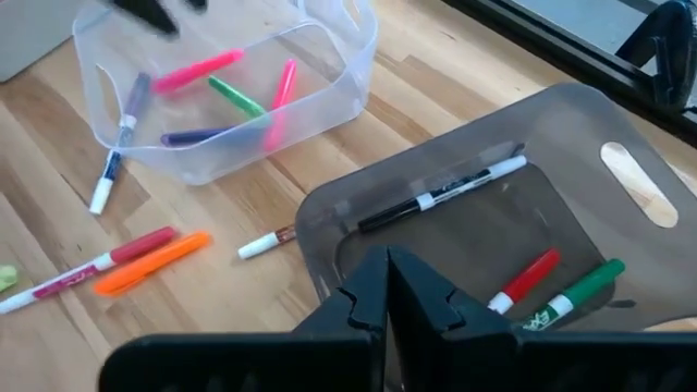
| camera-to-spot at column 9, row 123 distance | 326 mm |
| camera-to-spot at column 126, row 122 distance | 309 mm |
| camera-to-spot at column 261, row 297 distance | 256 mm |
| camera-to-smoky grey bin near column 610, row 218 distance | 242 mm |
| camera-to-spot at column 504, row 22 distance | 316 mm |
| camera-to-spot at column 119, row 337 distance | 252 mm |
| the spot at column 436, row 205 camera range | 263 mm |
